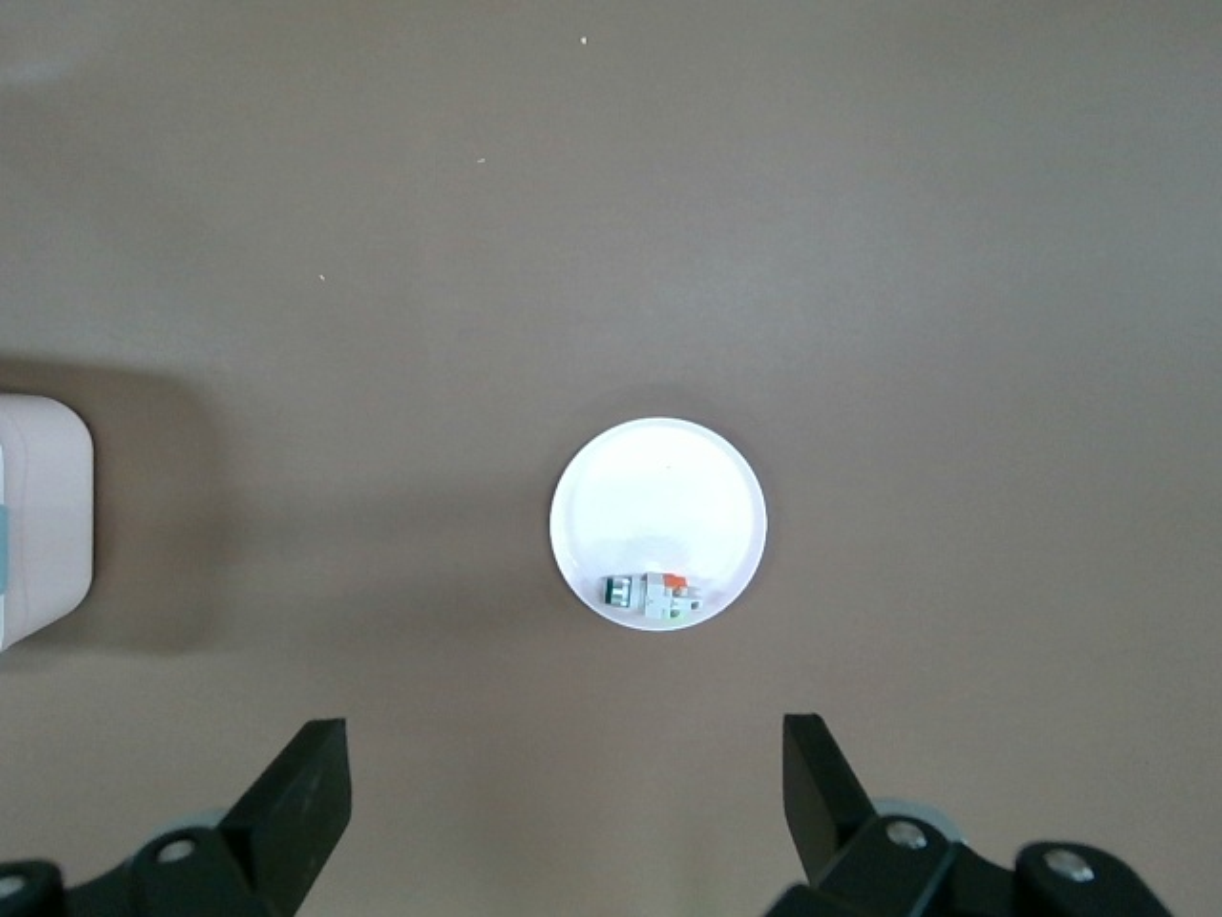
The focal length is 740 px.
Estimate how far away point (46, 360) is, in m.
0.636
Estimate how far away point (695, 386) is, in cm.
63.4
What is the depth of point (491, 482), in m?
0.645
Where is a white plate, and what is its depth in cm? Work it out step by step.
Position in the image: (659, 497)
Edges: (550, 524), (766, 524)
Size in pixels = 766 - 550 = 216 px
Real size: about 18.5 cm
Distance = focal length * real size / size in pixels = 740 * 18.5 / 216 = 63.4 cm
